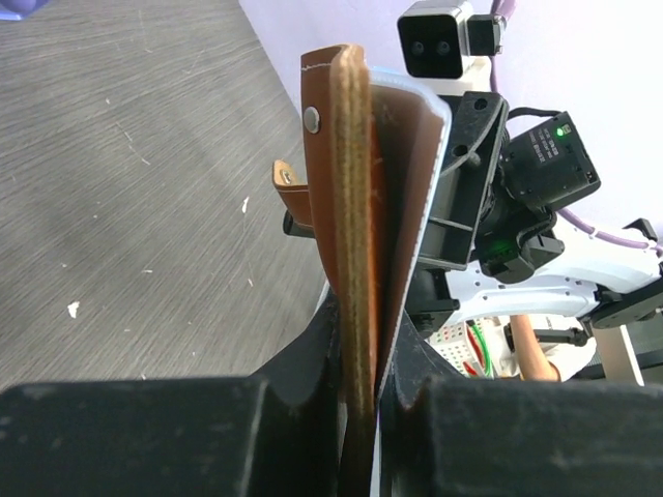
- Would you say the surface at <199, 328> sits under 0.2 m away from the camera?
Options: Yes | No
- No
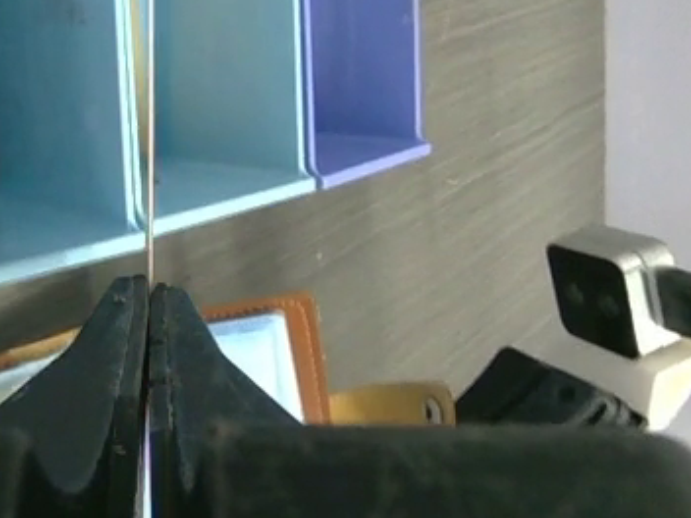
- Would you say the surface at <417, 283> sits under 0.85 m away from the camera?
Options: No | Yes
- Yes
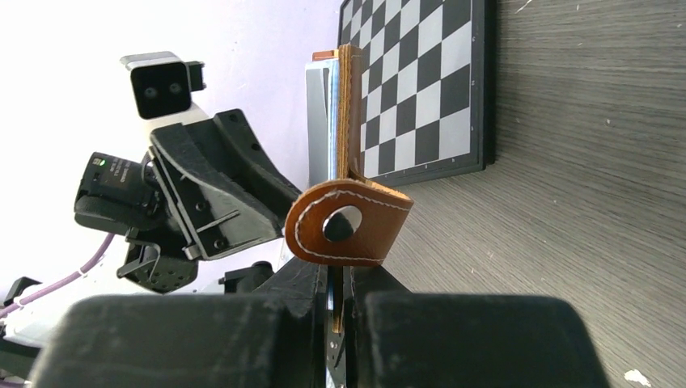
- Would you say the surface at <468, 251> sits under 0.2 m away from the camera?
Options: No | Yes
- No
